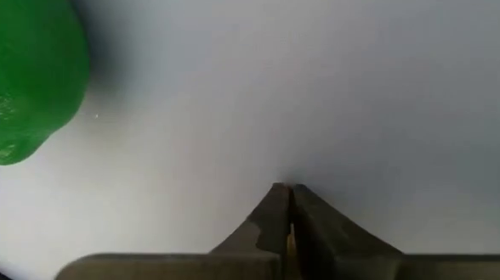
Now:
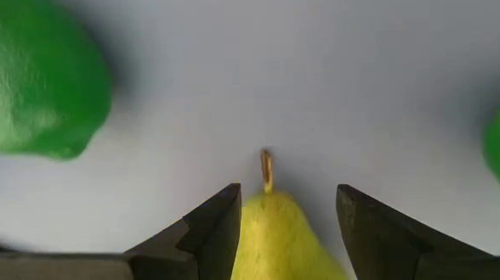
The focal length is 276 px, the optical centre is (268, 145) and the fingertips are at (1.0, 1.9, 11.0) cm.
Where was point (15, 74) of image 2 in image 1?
out of view
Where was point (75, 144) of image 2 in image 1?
[21, 145]
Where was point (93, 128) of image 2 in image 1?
[52, 127]
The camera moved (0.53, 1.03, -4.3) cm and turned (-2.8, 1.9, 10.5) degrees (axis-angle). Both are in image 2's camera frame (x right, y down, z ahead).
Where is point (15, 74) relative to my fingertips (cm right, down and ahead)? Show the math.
Same point in image 1: out of view, so can't triangulate
Depth by eye: about 10.4 cm
Right of the camera = (x - centre x) * depth / focal length = (15 - 268) * 10.4 / 276 = -9.5 cm
Down from the camera = (y - centre y) * depth / focal length = (74 - 145) * 10.4 / 276 = -2.7 cm
From the fingertips = (right, down, depth) - fingertips = (-9.5, -2.7, 10.4) - (1.0, 1.9, 11.0) = (-10.5, -4.6, -0.6) cm
Is that point where the fingertips would close? no
